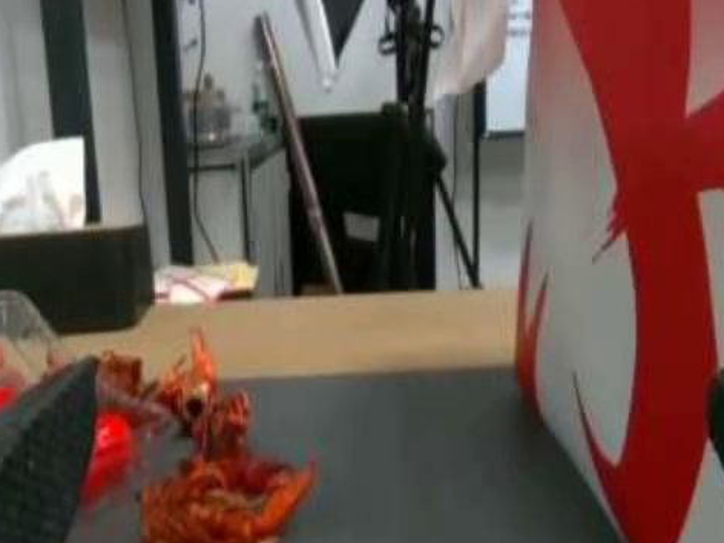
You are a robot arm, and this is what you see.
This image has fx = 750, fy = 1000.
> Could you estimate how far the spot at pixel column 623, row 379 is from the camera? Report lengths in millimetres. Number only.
327
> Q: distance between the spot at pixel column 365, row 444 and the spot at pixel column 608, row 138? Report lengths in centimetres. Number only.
20.6
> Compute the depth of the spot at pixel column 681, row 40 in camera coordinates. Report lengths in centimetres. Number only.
27.1
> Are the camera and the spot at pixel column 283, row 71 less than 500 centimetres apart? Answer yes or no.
Yes
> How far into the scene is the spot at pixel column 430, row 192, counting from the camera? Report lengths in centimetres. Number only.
240.2
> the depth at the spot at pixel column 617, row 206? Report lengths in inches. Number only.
12.8
